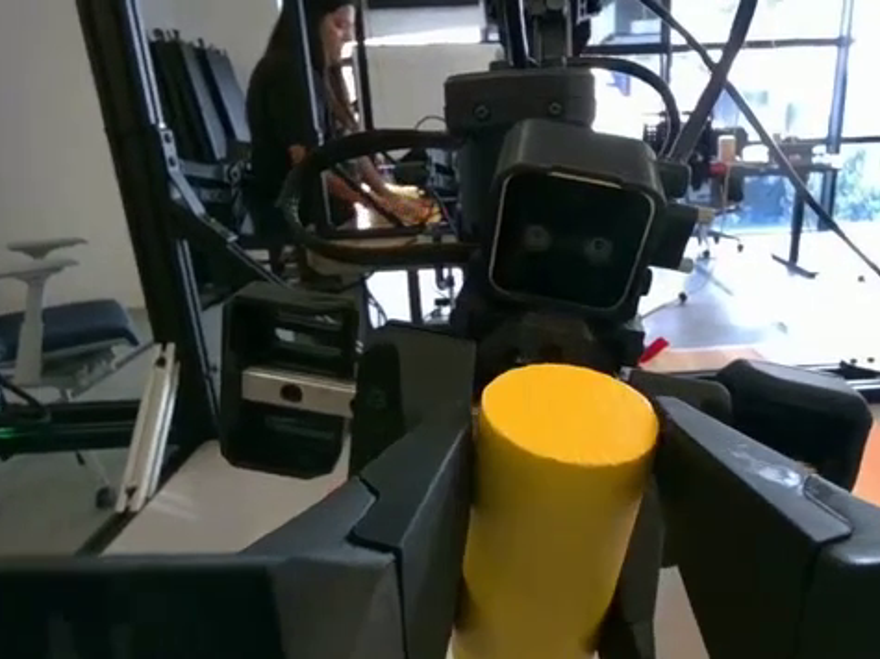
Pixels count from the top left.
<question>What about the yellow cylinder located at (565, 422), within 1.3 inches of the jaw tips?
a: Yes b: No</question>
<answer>a</answer>
